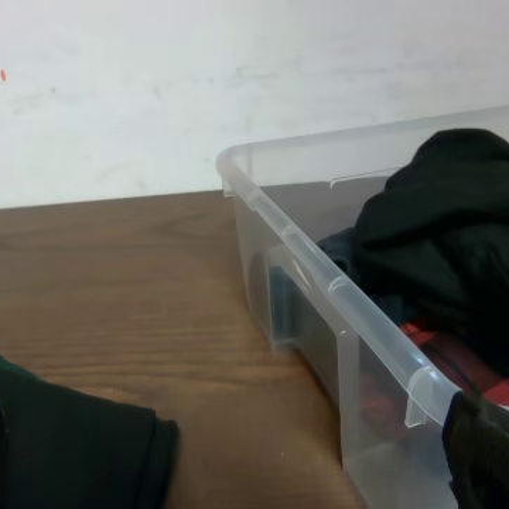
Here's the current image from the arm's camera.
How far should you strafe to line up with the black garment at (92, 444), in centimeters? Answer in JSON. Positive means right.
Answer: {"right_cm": -6.5}
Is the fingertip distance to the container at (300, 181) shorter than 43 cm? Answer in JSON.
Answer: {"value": true}
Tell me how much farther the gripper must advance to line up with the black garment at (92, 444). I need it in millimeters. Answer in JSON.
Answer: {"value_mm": 103}
